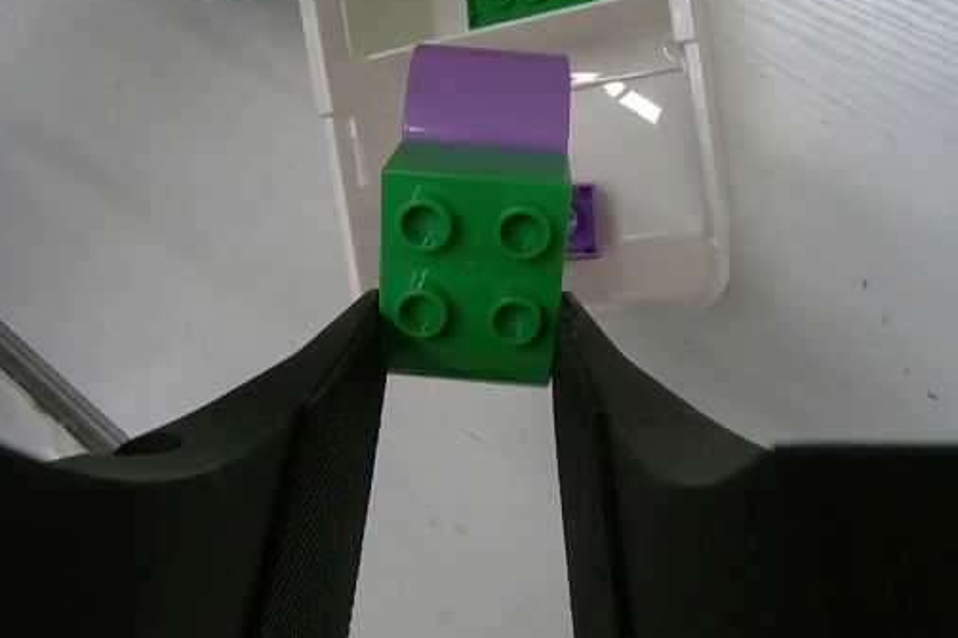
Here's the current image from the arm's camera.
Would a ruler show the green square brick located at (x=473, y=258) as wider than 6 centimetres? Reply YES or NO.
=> NO.
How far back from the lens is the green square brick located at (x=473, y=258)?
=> Estimated at 12.8 centimetres.
